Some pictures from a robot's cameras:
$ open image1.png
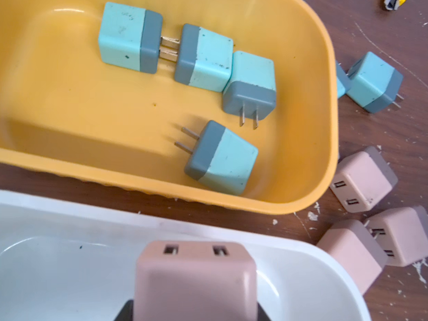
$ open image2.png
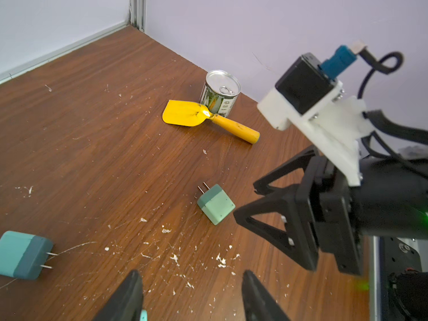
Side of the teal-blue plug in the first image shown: right.
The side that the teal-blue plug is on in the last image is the left.
